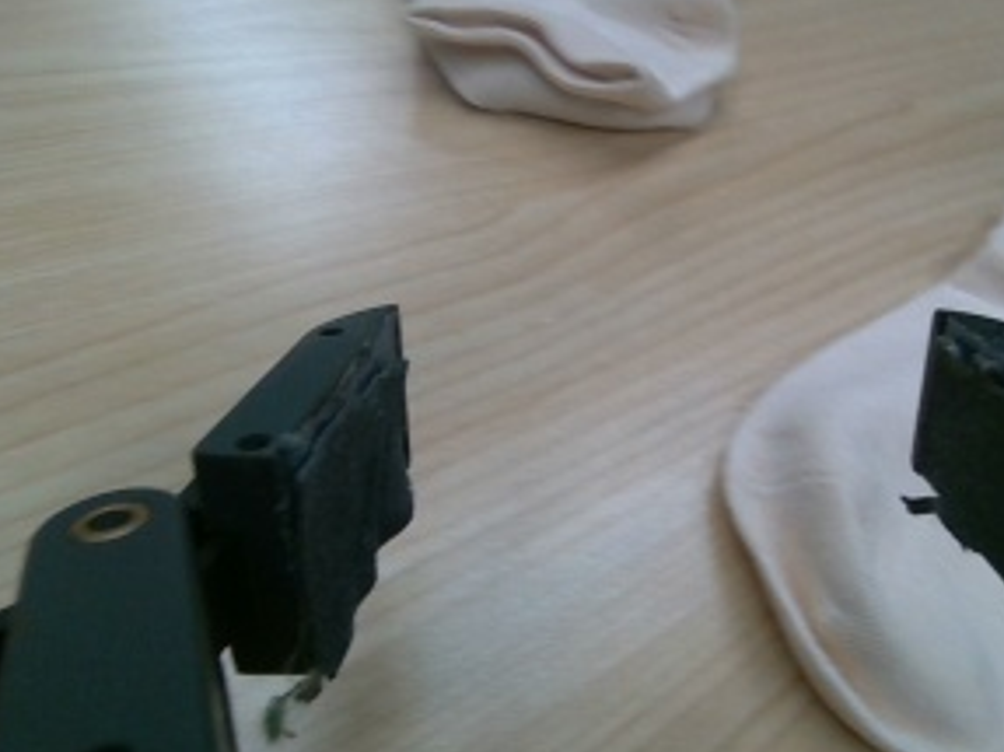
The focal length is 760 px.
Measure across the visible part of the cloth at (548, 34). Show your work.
Actual size ≈ 9.4 cm
Edges: (418, 34), (732, 34)
Size in the image = 732 - 418 = 314 px
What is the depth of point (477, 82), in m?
0.207
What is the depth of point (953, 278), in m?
0.201
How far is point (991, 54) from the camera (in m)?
0.300
